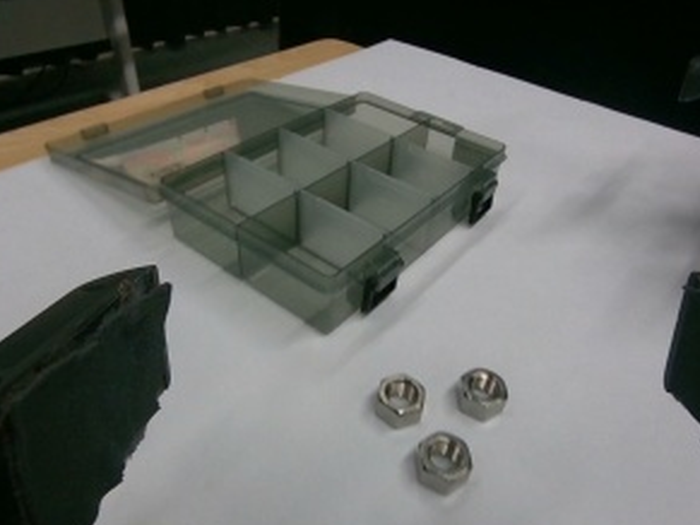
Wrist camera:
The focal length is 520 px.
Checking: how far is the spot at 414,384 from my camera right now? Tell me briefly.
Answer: I'd say 238 mm.
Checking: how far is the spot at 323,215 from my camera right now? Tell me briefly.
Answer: I'd say 299 mm.
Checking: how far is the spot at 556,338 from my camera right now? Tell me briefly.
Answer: I'd say 283 mm.
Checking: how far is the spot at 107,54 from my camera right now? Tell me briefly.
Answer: I'd say 2152 mm.
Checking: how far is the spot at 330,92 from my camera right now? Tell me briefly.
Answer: I'd say 441 mm.
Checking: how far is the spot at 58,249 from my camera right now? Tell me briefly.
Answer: I'd say 311 mm.
